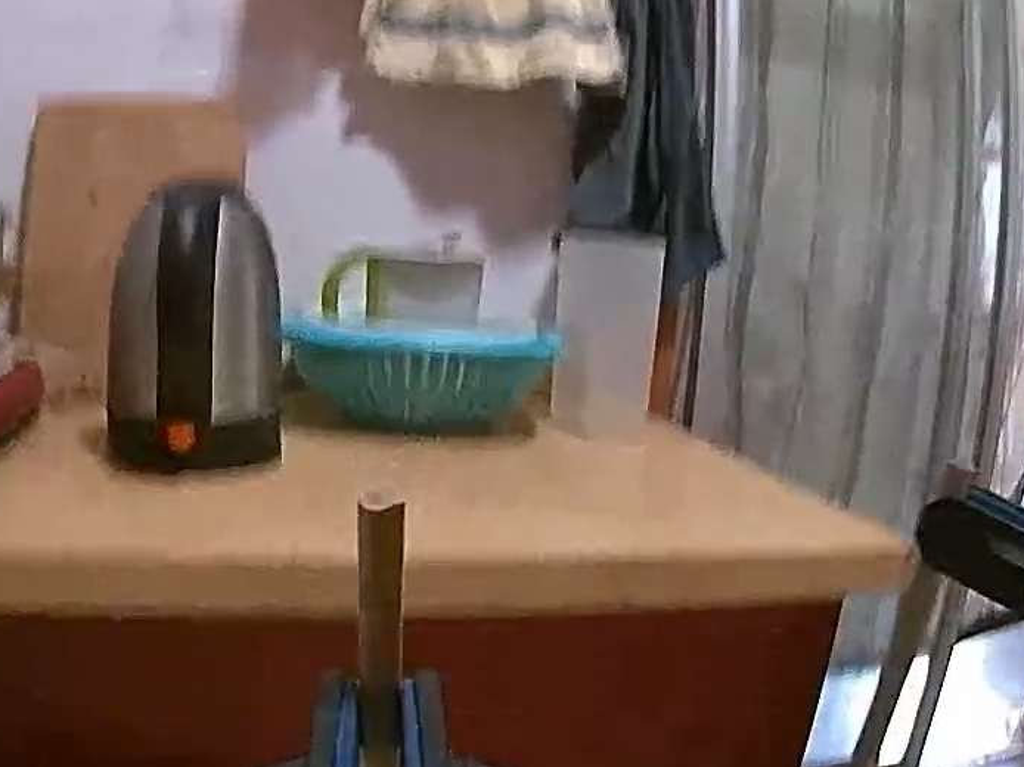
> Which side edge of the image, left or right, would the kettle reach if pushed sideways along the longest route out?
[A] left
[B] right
[B] right
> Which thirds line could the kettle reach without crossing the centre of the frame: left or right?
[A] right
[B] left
[B] left
